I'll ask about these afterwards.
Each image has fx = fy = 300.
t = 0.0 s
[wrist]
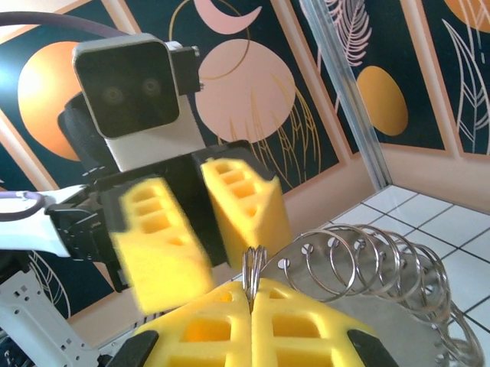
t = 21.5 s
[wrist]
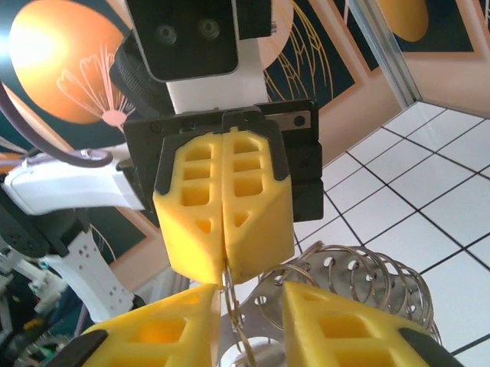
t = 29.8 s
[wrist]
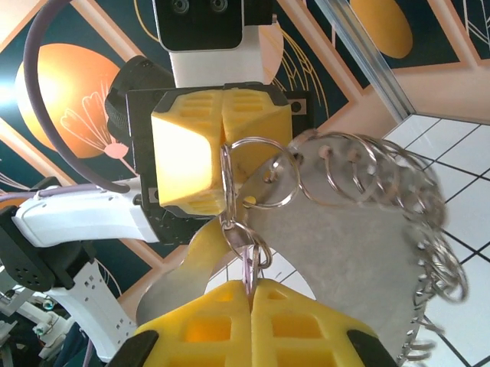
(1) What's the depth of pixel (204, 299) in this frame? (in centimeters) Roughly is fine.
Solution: Looking through the camera, pixel (204, 299) is about 8 centimeters away.
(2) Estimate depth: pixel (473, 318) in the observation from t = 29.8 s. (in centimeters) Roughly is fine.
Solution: From the lens, pixel (473, 318) in the observation from t = 29.8 s is about 32 centimeters away.
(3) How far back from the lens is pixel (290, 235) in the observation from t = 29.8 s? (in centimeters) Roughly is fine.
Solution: From where the picture was taken, pixel (290, 235) in the observation from t = 29.8 s is about 10 centimeters away.
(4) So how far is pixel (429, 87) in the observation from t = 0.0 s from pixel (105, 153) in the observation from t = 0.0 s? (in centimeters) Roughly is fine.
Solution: Pixel (429, 87) in the observation from t = 0.0 s and pixel (105, 153) in the observation from t = 0.0 s sit about 59 centimeters from each other.
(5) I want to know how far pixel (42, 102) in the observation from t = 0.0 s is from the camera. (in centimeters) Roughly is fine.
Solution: Pixel (42, 102) in the observation from t = 0.0 s appears at a camera distance of 66 centimeters.
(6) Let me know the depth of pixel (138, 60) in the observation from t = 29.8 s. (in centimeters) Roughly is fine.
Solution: The estimated depth of pixel (138, 60) in the observation from t = 29.8 s from the camera is 23 centimeters.
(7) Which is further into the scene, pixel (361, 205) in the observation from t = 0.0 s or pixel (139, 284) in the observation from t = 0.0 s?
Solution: Of pixel (361, 205) in the observation from t = 0.0 s and pixel (139, 284) in the observation from t = 0.0 s, the one farther from the camera is pixel (361, 205) in the observation from t = 0.0 s.
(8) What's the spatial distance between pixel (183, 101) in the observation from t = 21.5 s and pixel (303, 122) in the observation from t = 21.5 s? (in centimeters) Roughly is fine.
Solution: The estimated distance from pixel (303, 122) in the observation from t = 21.5 s to pixel (183, 101) in the observation from t = 21.5 s is 6 centimeters.
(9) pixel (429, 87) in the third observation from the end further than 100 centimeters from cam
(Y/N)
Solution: N.
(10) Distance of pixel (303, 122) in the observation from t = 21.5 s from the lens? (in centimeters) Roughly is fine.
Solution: Looking through the camera, pixel (303, 122) in the observation from t = 21.5 s is about 16 centimeters away.
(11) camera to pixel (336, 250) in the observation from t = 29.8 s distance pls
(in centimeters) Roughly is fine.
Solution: Pixel (336, 250) in the observation from t = 29.8 s sits 10 centimeters from the camera.
